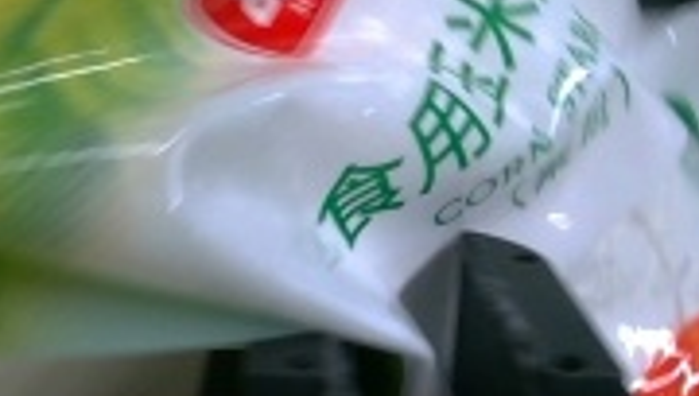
> Depth reading at the bag at pixel (277, 79)? Round it.
Somewhere near 9 centimeters.
> What depth does the camera see the spot at (409, 21) at? Round it.
About 10 centimeters.
> For the spot at (467, 188) and the spot at (145, 378), whose distance to the camera is larger?
The spot at (145, 378), by depth.
> In the actual world, the spot at (145, 378) is how far from the bag at pixel (277, 79)? Round it.
Around 10 centimeters, point to point.
> Could you work out the distance between the spot at (36, 273) and the spot at (467, 188)? Round it.
Somewhere around 5 centimeters.
> Determine whether the spot at (289, 258) is located at a distance greater than 7 centimeters from the camera. Answer yes or no.
Yes.
> What's the depth of the spot at (36, 273) in this frame? Round it.
Somewhere near 8 centimeters.
